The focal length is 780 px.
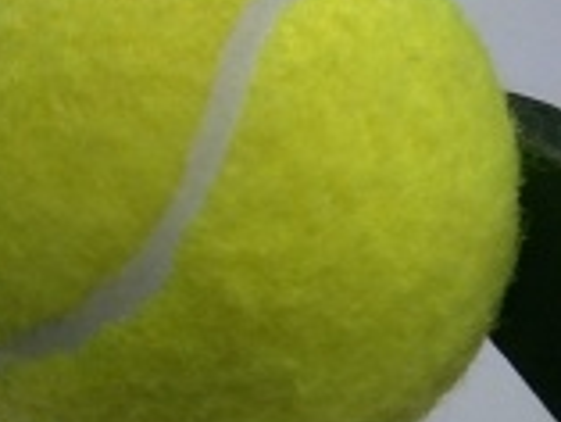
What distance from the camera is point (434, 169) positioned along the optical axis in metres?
0.06

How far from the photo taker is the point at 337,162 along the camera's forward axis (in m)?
0.06

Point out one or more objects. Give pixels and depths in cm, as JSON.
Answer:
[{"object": "held tennis ball", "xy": [205, 191], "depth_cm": 5.4}]

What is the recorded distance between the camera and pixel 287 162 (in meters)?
0.06

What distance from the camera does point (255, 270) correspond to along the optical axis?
5.5 centimetres

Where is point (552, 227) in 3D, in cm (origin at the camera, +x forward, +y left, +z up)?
(9.0, -2.8, -0.2)

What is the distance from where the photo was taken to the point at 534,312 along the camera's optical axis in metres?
0.09

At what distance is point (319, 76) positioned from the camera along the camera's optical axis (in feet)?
0.19

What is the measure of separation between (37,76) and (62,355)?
22mm

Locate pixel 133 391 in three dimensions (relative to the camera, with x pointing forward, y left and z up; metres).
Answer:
(0.059, 0.011, -0.014)

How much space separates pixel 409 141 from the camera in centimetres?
6.0

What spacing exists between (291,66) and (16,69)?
0.02m

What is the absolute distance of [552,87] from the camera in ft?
1.43
